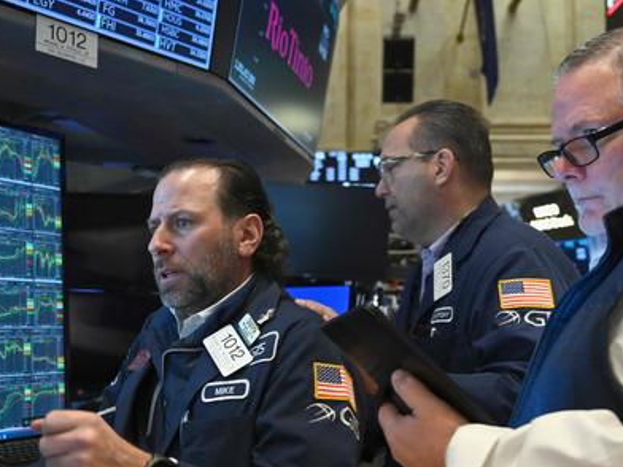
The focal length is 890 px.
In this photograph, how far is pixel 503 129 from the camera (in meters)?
13.7

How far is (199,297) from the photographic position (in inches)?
82.8

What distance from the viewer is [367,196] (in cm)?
438

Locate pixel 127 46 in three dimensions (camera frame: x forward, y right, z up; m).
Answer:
(2.57, -0.53, 0.54)

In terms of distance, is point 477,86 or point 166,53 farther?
point 477,86

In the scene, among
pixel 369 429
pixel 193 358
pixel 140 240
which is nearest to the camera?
pixel 193 358

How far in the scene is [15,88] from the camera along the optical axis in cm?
281

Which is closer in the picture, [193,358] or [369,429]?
[193,358]

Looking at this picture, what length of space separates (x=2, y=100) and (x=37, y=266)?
683 millimetres

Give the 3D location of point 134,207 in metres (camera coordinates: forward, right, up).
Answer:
(3.44, -0.68, 0.10)

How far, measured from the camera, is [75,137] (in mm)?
3533

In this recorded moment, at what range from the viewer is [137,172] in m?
4.12

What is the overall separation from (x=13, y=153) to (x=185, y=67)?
575 mm

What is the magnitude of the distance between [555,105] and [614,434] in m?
0.61

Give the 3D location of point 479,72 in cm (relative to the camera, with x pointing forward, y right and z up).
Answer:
(1389, 264, 254)

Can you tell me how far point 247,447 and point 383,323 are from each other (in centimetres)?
55

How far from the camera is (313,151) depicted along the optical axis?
432 centimetres

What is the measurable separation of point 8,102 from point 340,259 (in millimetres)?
1874

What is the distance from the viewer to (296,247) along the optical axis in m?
4.33

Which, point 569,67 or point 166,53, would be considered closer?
point 569,67

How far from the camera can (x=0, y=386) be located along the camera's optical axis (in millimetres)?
2454

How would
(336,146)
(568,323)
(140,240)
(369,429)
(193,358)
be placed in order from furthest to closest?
(336,146) → (140,240) → (369,429) → (193,358) → (568,323)

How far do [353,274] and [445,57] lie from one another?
10249 mm
